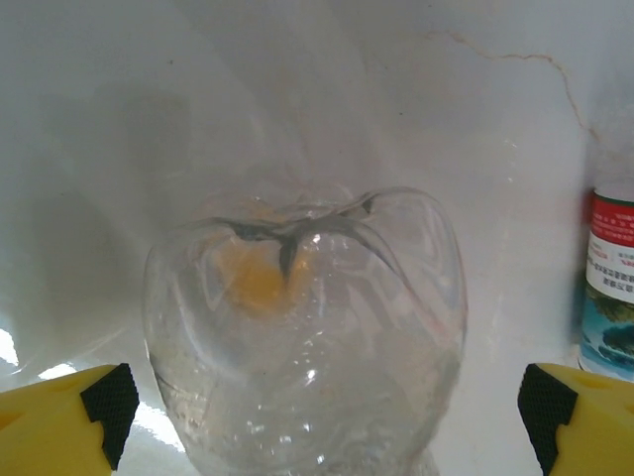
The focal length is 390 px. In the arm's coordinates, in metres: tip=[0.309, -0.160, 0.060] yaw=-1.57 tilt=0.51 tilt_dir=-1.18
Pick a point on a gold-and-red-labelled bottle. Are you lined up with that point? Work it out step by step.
Gold-and-red-labelled bottle: at (606, 354)
Where the gripper would land: (272, 321)
Error right in the picture ≈ 0.151 m
Error up in the picture ≈ -0.043 m
Picture right, in the arm's axes = (cos(yaw), sin(yaw)) = (cos(-1.57), sin(-1.57)) = (0.001, -1.000)
Picture up, in the arm's axes = (-sin(yaw), cos(yaw)) = (1.000, 0.001)
Move = error right · picture right + error up · picture up = 0.151 · (0.001, -1.000) + (-0.043) · (1.000, 0.001) = (-0.043, -0.151) m
Goal = tip + move = (0.309, -0.160) + (-0.043, -0.151) = (0.266, -0.311) m
Length of the move = √((-0.043)² + (-0.151)²) = 0.157 m
Lined up (within 0.02 m)? 0.157 ≥ 0.02, so no
